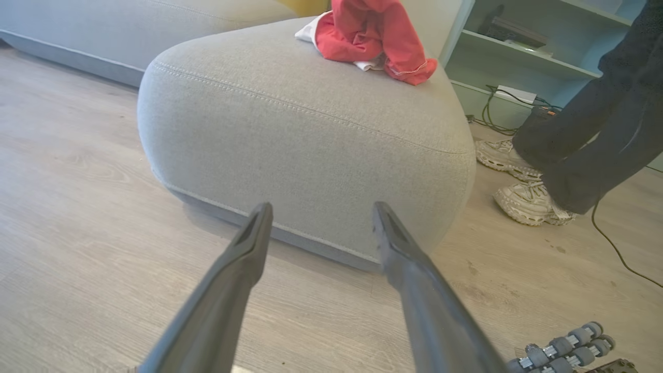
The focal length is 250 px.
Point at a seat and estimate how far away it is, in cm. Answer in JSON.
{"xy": [311, 129], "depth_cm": 36.6}
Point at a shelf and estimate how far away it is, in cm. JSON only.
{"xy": [521, 54], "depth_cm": 144.9}
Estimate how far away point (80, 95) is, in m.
0.89
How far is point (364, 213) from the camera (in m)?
0.40
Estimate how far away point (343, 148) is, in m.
0.36
